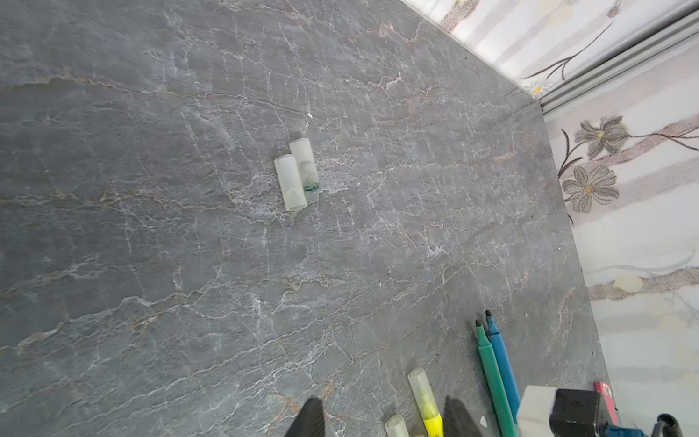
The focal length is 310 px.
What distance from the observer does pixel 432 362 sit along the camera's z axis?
27.8 cm

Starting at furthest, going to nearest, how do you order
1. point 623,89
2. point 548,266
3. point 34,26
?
point 623,89 → point 548,266 → point 34,26

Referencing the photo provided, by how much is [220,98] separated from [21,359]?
0.16 m

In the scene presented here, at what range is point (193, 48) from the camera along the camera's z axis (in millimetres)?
230

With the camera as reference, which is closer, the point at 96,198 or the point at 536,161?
the point at 96,198

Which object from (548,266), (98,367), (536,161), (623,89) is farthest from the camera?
(623,89)

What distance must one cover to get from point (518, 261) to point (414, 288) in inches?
8.91

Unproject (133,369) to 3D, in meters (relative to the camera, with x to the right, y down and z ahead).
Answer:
(-0.105, 0.070, 0.165)

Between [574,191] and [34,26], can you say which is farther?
[574,191]

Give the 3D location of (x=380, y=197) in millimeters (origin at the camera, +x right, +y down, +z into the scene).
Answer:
(31, -18, 294)

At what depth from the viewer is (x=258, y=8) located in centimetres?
27.0

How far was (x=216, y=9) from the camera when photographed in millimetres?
248

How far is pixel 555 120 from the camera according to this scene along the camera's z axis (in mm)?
707

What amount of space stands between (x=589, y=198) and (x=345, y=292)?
2.212 feet

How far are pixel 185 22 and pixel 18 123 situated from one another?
0.11m

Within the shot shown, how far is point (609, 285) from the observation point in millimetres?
603

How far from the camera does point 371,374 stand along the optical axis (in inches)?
9.42

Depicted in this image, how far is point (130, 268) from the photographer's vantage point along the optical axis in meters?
0.18

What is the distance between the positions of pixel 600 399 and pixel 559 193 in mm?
537

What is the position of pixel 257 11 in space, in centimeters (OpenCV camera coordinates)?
(-7.1, -15.4, 26.9)

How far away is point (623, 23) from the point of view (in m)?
0.54

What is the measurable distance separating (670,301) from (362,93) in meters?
0.68

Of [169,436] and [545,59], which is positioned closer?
[169,436]
